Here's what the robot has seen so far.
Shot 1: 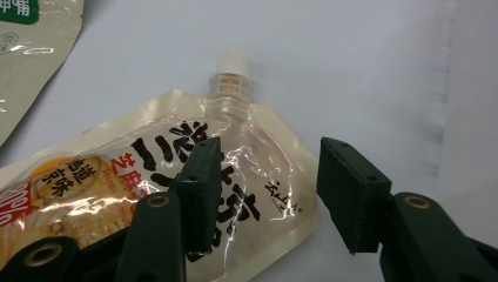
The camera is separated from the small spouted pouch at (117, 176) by 10.5cm.
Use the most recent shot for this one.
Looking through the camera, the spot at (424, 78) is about 15.5cm away.
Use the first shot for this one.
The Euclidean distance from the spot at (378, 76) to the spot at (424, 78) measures 2.9cm.
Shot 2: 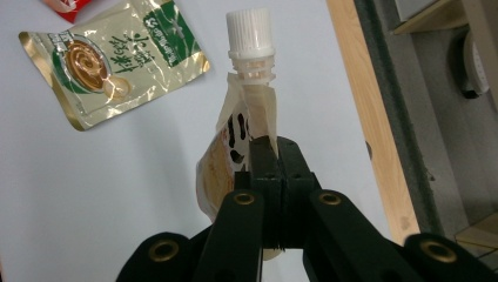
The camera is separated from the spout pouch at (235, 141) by 12.8cm.
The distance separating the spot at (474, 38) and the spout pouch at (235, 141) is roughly 144.7cm.
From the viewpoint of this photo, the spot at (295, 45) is 41.2cm away.
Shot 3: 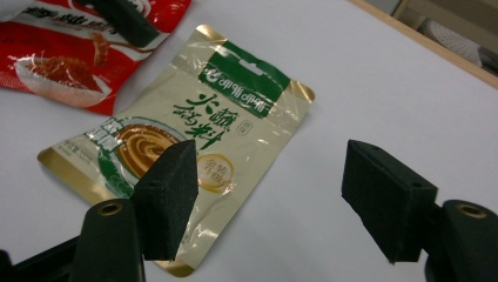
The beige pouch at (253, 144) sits 20.1cm from the camera.
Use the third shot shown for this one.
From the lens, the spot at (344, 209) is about 18.3cm away.
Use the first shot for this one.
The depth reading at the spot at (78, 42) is 15.4cm.
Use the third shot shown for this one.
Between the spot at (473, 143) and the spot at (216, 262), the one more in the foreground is the spot at (216, 262).
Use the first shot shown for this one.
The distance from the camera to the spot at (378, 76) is 15.4cm.
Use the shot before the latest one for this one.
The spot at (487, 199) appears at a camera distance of 145.4cm.
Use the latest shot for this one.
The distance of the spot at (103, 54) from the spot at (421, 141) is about 29.5cm.
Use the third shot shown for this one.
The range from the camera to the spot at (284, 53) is 28.8cm.
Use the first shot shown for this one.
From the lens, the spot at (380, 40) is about 16.9cm away.
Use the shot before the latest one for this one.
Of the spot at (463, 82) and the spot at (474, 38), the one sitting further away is the spot at (463, 82).
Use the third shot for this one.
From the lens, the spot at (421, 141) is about 23.8cm away.
